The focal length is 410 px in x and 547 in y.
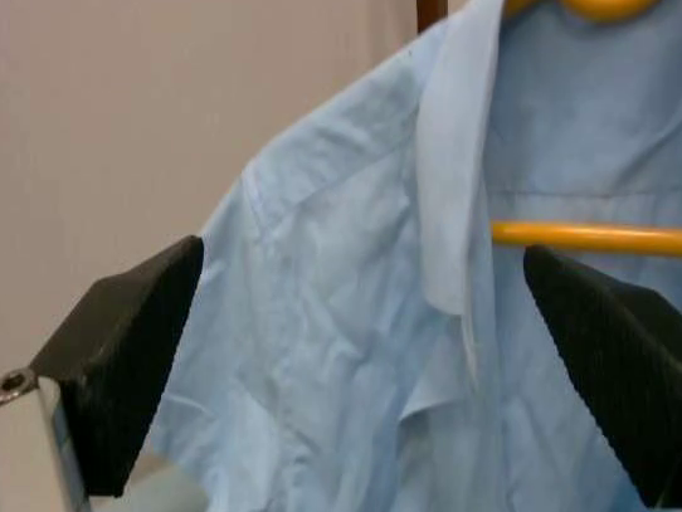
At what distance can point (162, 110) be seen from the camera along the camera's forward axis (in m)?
0.507

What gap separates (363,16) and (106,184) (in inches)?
18.58

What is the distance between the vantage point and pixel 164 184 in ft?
1.689

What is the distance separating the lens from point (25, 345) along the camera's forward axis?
425 millimetres

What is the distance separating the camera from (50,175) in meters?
0.434

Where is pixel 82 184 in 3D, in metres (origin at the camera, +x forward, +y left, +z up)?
(0.451, 0.294, 0.061)

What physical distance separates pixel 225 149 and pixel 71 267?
0.225 meters

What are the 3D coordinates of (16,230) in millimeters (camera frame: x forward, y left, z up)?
(413, 340, 20)

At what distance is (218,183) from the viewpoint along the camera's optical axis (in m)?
0.568

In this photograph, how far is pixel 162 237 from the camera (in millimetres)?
519

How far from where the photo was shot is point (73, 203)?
0.446 metres

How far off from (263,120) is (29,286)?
337 mm

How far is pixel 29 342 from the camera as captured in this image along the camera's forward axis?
0.428 m

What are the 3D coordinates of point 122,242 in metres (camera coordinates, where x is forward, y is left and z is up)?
(0.484, 0.265, 0.012)

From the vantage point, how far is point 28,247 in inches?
16.52
